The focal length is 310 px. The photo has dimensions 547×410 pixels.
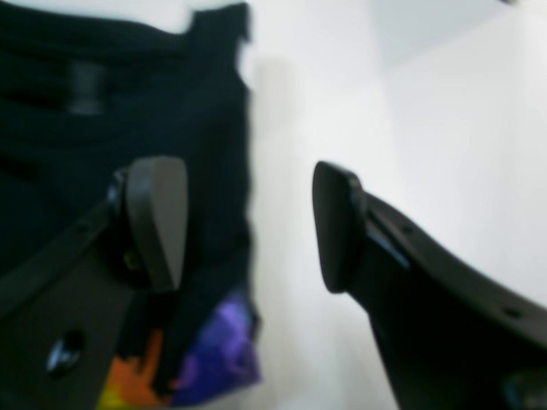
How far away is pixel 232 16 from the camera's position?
0.24 metres

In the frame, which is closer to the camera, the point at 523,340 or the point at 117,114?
the point at 523,340

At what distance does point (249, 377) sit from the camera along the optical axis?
18.3cm

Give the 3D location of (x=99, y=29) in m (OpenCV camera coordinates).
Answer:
(-0.129, -0.130, 0.220)

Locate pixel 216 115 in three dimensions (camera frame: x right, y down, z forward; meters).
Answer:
(-0.040, -0.063, 0.218)

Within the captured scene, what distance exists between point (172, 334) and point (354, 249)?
5.51 inches

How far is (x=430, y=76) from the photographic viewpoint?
0.876ft

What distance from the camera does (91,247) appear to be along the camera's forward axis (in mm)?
70

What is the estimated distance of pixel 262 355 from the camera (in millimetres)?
191

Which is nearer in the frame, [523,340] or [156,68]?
[523,340]

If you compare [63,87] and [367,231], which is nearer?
[367,231]

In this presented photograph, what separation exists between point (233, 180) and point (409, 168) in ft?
0.43

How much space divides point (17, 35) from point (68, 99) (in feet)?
0.20

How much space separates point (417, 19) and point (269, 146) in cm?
18.2

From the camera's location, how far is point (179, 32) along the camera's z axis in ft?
0.77

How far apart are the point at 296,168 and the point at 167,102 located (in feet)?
0.34

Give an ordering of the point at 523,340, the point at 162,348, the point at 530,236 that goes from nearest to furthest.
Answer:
the point at 523,340, the point at 162,348, the point at 530,236

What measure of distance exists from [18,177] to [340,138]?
0.22 m

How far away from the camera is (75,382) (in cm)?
6.5

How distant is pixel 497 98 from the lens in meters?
0.27

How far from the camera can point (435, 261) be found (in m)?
0.07

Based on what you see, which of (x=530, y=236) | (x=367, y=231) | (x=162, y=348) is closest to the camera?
(x=367, y=231)

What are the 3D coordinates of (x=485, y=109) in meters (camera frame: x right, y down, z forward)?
(0.171, -0.078, 0.268)
